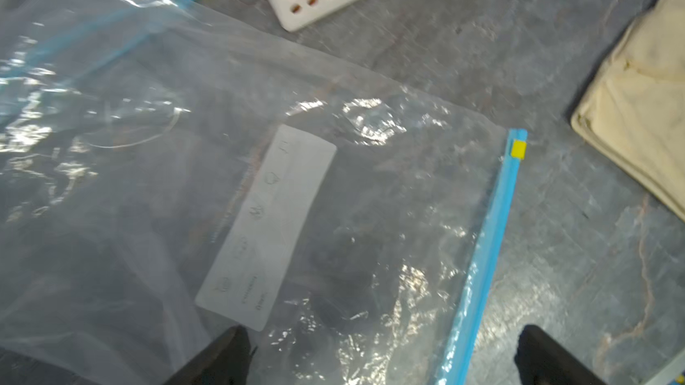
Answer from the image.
In the wrist view, how should the gripper be shifted to sit in line with the cream glove at (x=672, y=111)?

right by 24.5 cm, then up by 3.7 cm

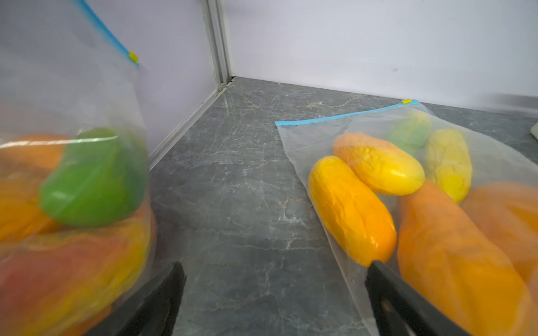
In the wrist view, how should the gripper be shifted to sit in line with the mango at (x=389, y=170)?

right by 11.5 cm, then up by 0.1 cm

